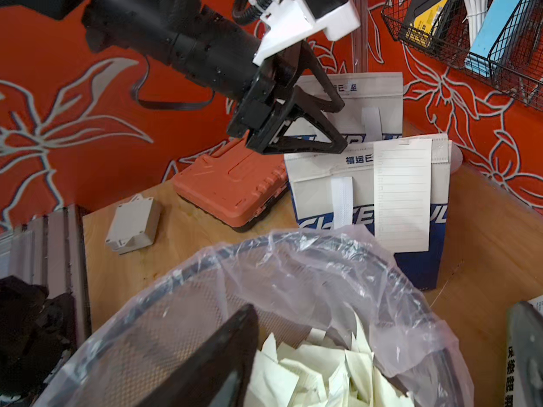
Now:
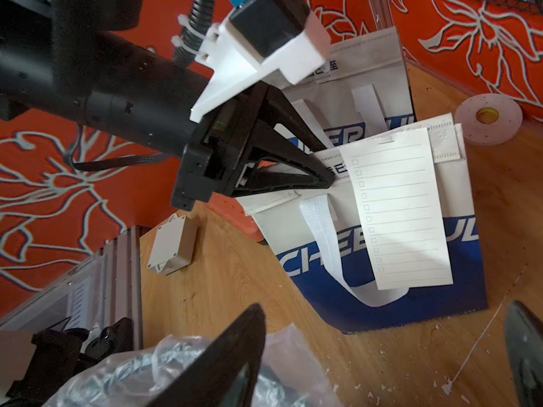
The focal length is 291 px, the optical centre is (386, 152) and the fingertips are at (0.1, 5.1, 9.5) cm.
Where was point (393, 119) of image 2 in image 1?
[387, 135]
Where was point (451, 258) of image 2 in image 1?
[430, 232]
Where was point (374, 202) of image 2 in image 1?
[387, 185]
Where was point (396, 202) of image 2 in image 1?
[401, 186]
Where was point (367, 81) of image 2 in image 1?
[375, 104]
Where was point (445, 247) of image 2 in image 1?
[427, 224]
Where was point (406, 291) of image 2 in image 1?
[392, 257]
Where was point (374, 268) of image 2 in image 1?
[376, 235]
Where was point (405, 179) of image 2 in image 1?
[411, 171]
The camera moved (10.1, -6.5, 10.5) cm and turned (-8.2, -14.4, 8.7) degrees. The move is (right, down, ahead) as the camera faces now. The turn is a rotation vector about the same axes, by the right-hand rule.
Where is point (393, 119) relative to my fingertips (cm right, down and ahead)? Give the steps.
In image 1: (387, 135)
Lens distortion: small
Without the rotation = (387, 135) rotated by (8.2, 14.4, -8.7) degrees = (456, 86)
Parallax in x = 456 - 393 = 63 px
Pixels from centre = 456 - 386 = 70 px
Depth = (focal length * move right - pixels from centre * move ahead) / parallax = (291 * 10.1 - 70 * 10.5) / 63 = (2939.1 - 735) / 63 = 2204.1 / 63 = 35.0 cm
Right of the camera: about 0.9 cm
Down from the camera: about -3.7 cm
Offset = (right, down, depth) - fingertips = (0.9, -3.7, 35.0) - (0.1, 5.1, 9.5) = (0.8, -8.8, 25.5) cm
Between the fingers? no
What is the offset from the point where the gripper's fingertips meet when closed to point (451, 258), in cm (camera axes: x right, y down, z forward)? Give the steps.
In image 1: (430, 232)
Lens distortion: small
Without the rotation = (430, 232) rotated by (8.2, 14.4, -8.7) degrees = (516, 179)
Parallax in y = 179 - 258 = -79 px
Pixels from centre = 179 - 152 = 27 px
Depth = (focal length * move down - pixels from centre * move ahead) / parallax = (291 * (-6.5) - 27 * 10.5) / (-79) = (-1891.5 - 283.5) / (-79) = -2175 / (-79) = 27.5 cm
Right of the camera: about 6.1 cm
Down from the camera: about 9.3 cm
Offset = (right, down, depth) - fingertips = (6.1, 9.3, 27.5) - (0.1, 5.1, 9.5) = (6.0, 4.2, 18.0) cm
Between the fingers? no
